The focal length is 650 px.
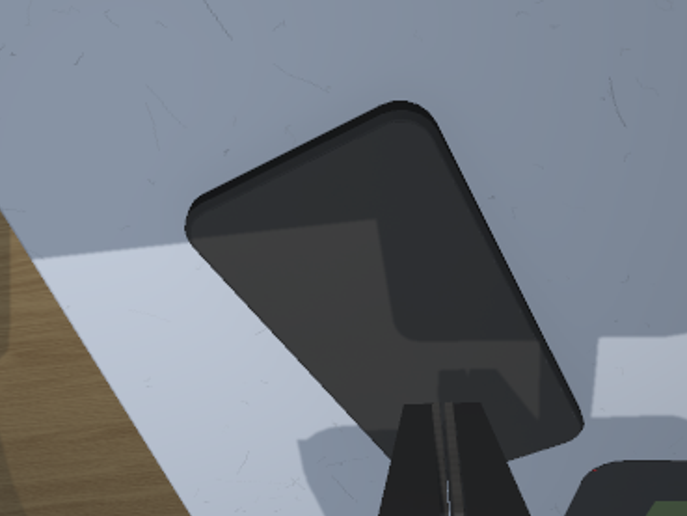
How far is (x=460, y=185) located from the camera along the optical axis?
0.538 feet

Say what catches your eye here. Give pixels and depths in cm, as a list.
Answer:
- phone (386, 280): 18.3 cm

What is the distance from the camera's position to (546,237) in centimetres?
18.3

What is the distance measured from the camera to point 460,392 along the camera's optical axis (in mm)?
213

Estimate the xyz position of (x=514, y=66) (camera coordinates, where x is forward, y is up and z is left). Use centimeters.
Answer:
(15.3, 4.5, -4.0)

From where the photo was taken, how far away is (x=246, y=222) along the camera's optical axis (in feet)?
0.563

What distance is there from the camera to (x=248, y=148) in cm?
16.8

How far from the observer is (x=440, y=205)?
6.58 inches

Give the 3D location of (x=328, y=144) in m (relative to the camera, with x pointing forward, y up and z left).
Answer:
(0.158, 0.027, 0.003)

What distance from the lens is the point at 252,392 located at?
8.89 inches

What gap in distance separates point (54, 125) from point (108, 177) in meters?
0.017

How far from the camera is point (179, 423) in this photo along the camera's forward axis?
0.237 meters
